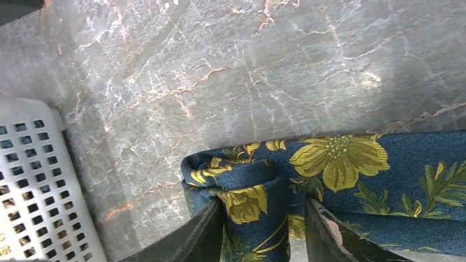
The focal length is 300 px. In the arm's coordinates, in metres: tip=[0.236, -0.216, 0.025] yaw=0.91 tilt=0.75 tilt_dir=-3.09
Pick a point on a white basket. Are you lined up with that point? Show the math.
White basket: pixel (28, 221)
Spot straight below the gripper: (263, 206)
Offset right in the image ≈ -0.193 m
Offset up in the image ≈ -0.048 m
Image right, in the arm's axes = (cos(yaw), sin(yaw)) = (cos(0.91), sin(0.91)) = (0.614, 0.790)
Image up, in the arm's axes = (-sin(yaw), cos(yaw)) = (-0.790, 0.614)
Move = offset right * image right + offset up * image up = -0.193 * (0.614, 0.790) + (-0.048) * (-0.790, 0.614) = (-0.081, -0.182) m
New position = tip + move = (0.236, -0.216) + (-0.081, -0.182) = (0.155, -0.398) m
Distance to move = sqrt((-0.081)^2 + (-0.182)^2) = 0.199 m
Lined up (within 0.02 m)? 0.199 >= 0.02, so no
